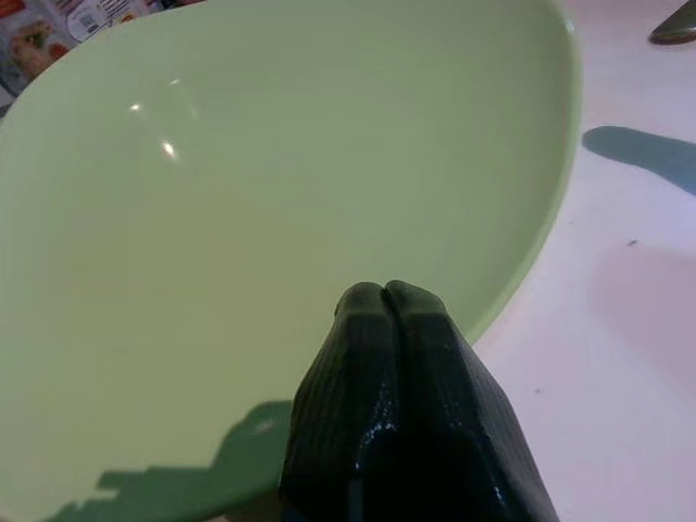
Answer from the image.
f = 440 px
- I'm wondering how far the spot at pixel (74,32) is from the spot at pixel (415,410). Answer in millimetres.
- 351 millimetres
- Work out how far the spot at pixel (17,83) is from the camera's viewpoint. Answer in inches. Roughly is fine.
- 14 inches
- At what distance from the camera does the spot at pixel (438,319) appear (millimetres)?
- 74 millimetres
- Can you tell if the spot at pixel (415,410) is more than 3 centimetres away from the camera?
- yep
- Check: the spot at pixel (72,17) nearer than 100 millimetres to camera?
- nope
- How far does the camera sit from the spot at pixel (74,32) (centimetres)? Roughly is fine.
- 29 centimetres
